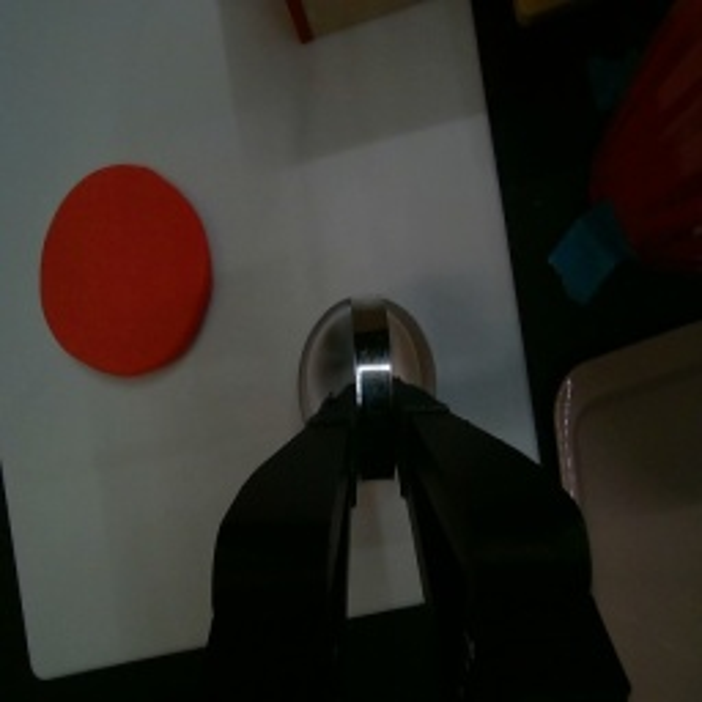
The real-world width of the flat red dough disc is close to 9 centimeters.
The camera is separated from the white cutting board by 21 centimeters.
